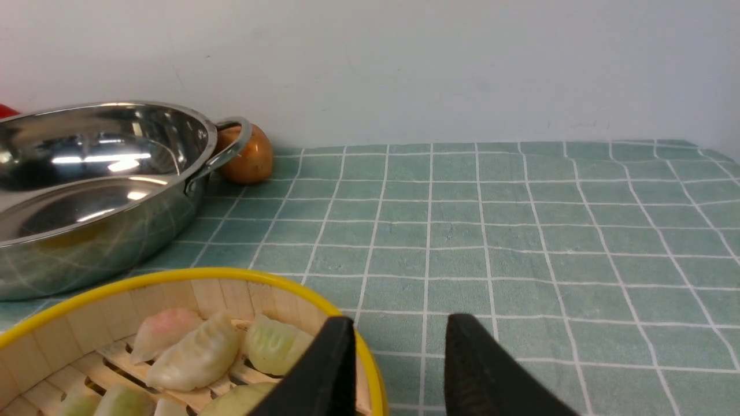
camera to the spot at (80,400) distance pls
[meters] 0.275 meters
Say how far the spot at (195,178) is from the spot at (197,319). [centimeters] 12.7 centimeters
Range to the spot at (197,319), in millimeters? 333 millimeters
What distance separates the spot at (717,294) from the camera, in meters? 0.337 meters
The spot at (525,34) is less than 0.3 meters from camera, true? No
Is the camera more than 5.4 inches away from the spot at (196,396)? Yes
